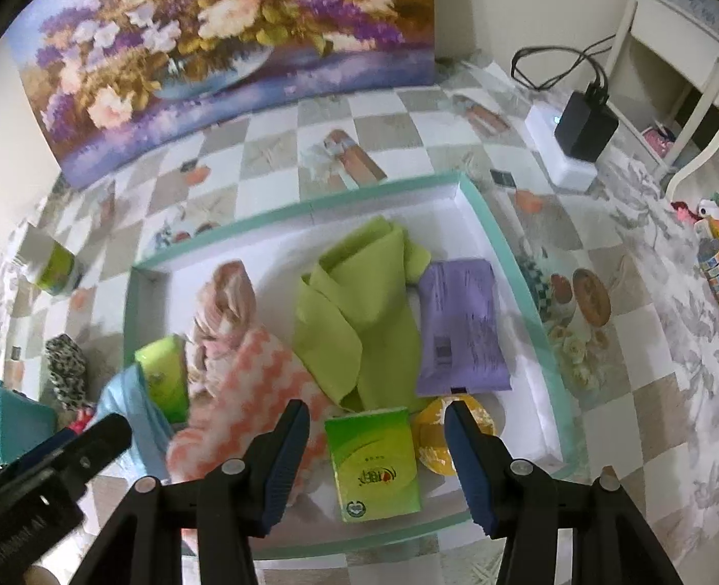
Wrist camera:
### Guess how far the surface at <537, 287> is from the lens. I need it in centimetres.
~22 cm

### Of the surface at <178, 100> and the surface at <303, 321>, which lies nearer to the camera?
the surface at <303, 321>

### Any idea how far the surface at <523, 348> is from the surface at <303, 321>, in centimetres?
~15 cm

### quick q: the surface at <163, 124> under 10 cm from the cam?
no

